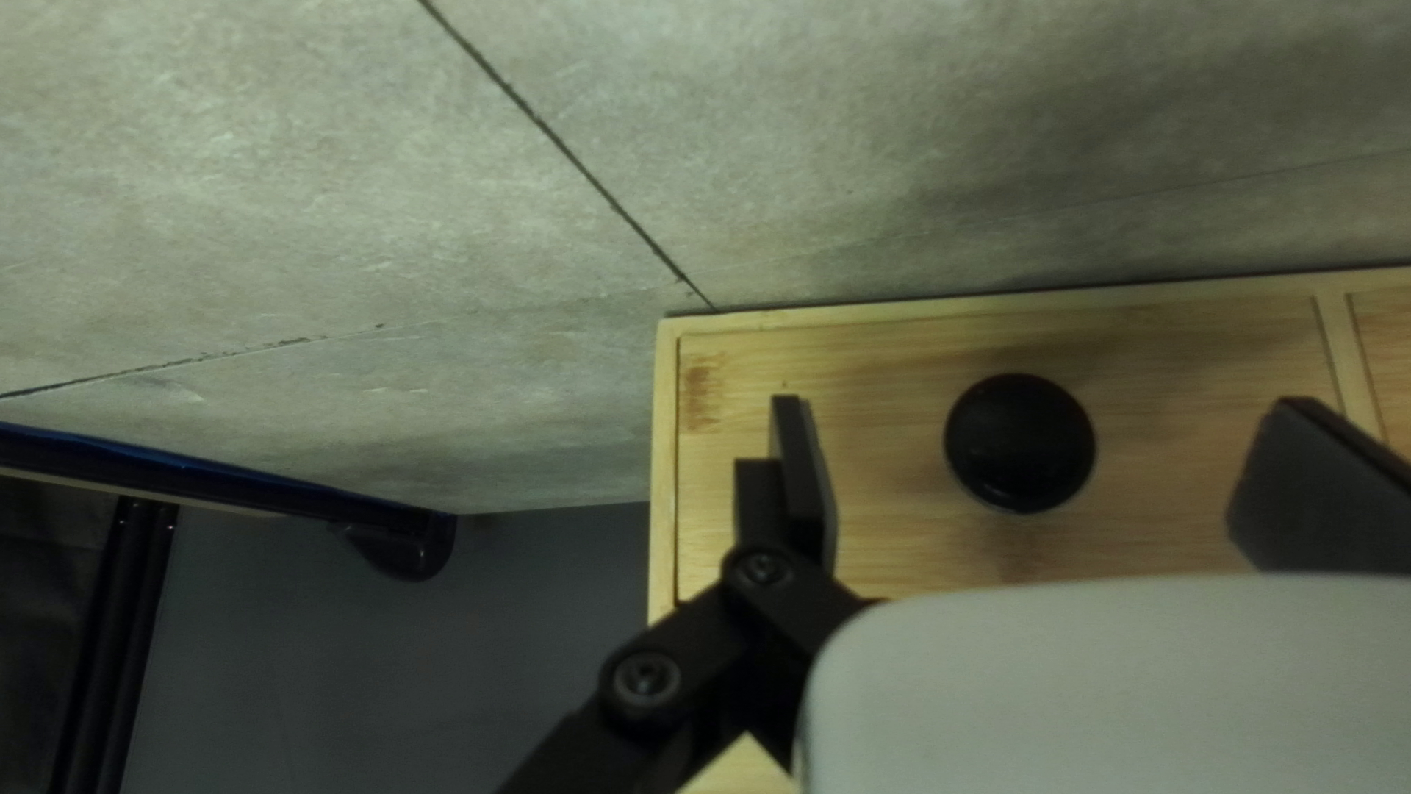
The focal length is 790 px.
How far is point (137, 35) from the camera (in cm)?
11.9
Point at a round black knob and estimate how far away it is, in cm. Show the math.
Position in the image: (1019, 442)
Endpoints: (970, 492), (1069, 393)
Span in pixels = √((1069 - 970)² + (492 - 393)²) = 140 px
True span ≈ 3.0 cm
Depth = focal length × true span / span in pixels = 790 × 3.0 / 140 = 16.9 cm
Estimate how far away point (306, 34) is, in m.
0.118
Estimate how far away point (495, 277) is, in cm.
19.7
